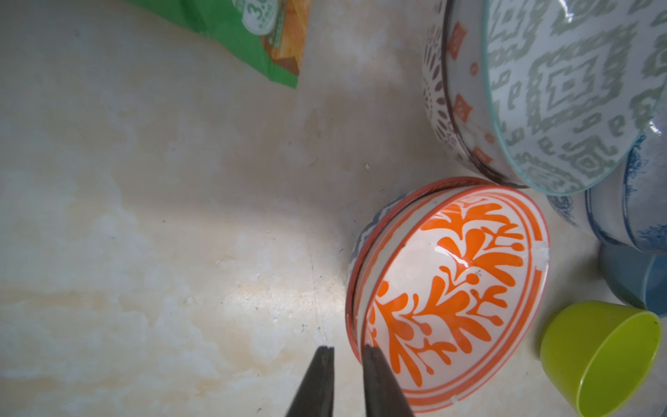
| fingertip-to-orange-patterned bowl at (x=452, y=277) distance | 10.5 centimeters. |
